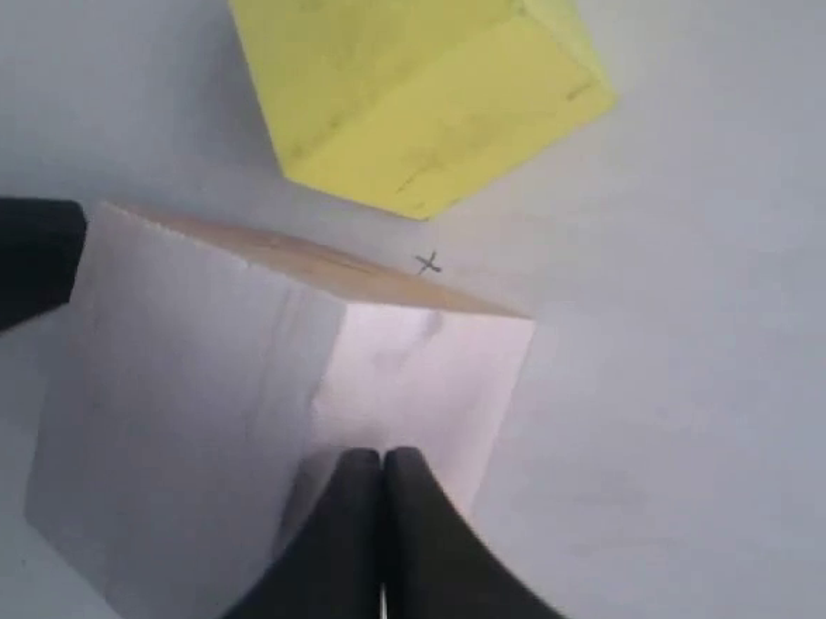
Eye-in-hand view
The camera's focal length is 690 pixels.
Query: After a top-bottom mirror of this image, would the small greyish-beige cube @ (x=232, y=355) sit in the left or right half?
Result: left
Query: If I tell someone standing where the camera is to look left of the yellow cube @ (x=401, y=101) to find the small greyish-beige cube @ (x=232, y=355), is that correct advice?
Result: yes
